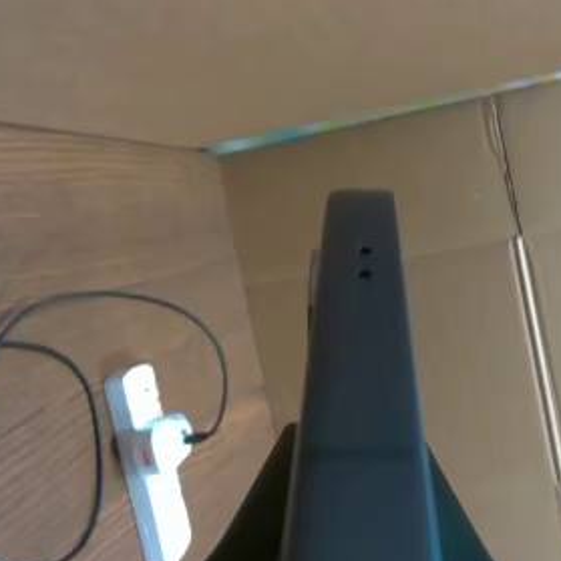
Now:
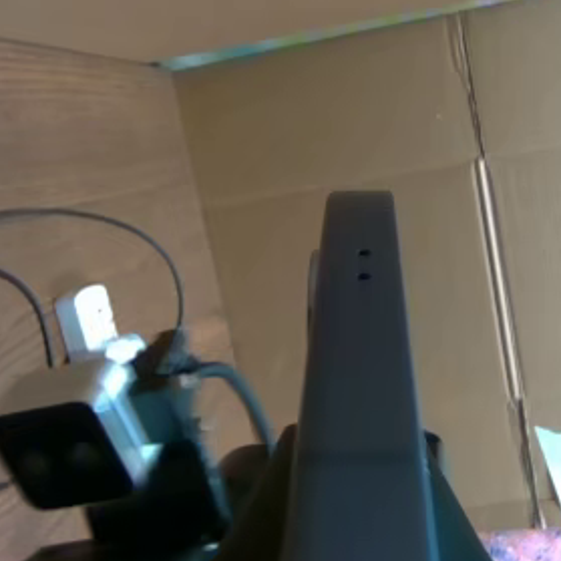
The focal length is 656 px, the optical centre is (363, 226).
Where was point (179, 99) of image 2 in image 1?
[225, 182]
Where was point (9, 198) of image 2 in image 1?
[66, 280]
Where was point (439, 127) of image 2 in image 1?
[476, 206]
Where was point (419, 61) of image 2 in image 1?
[455, 142]
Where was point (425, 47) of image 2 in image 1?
[461, 129]
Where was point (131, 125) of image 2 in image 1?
[180, 208]
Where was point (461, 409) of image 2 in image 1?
[506, 492]
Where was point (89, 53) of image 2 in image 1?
[143, 142]
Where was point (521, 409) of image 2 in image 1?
out of view
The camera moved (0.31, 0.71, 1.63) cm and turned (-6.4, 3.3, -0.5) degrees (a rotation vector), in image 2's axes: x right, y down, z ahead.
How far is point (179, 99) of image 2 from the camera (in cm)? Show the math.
Same point in image 1: (225, 182)
Lens distortion: small
With the camera's turn undone = (225, 182) rotated by (6.4, -3.3, 0.5) degrees = (183, 105)
Disparity in y = 105 - 99 = 6 px, too small to triangulate
Depth by eye ~ 102.0 cm
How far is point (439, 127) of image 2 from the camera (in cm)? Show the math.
Same point in image 1: (476, 206)
Lens distortion: small
With the camera's turn undone = (476, 206) rotated by (6.4, -3.3, 0.5) degrees = (439, 133)
Disparity in y = 133 - 127 = 6 px, too small to triangulate
Depth by eye ~ 96.9 cm
